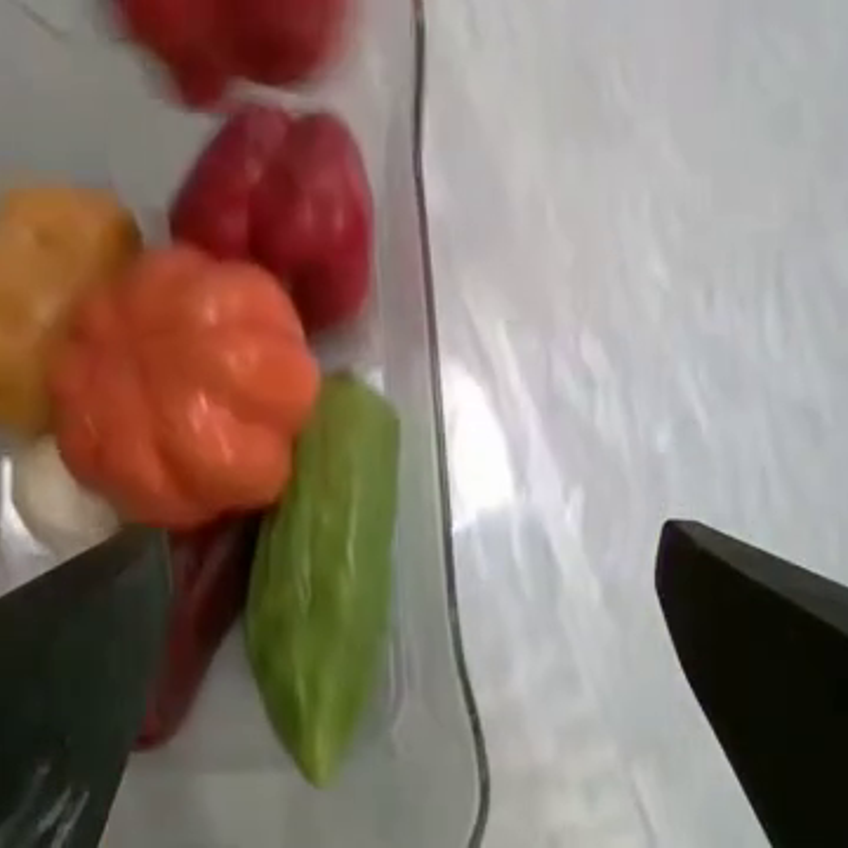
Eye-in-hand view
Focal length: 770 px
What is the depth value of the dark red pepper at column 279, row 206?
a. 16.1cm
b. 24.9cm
b
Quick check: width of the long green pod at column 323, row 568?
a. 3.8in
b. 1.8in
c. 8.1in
b
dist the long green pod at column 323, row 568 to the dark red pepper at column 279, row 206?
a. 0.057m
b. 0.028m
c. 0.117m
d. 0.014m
c
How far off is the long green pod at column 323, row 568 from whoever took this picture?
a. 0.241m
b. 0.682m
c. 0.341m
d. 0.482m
a
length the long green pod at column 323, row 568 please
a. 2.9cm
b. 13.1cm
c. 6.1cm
b
